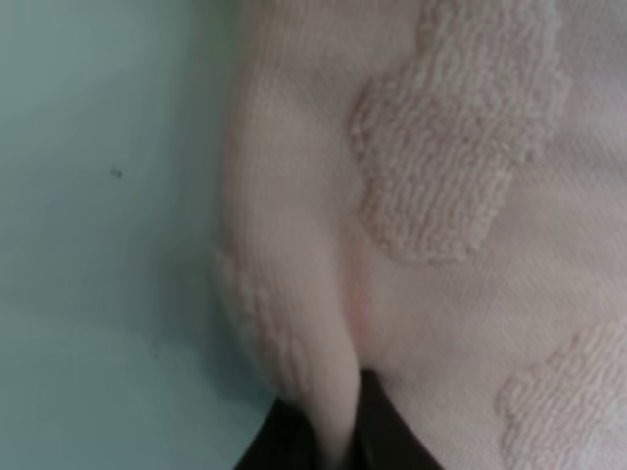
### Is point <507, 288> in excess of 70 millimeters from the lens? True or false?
true

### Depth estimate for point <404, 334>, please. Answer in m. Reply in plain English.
Relative to the camera, point <404, 334> sits at a depth of 0.107 meters.

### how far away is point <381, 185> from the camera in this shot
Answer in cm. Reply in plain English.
Relative to the camera, point <381, 185> sits at a depth of 9.9 centimeters.

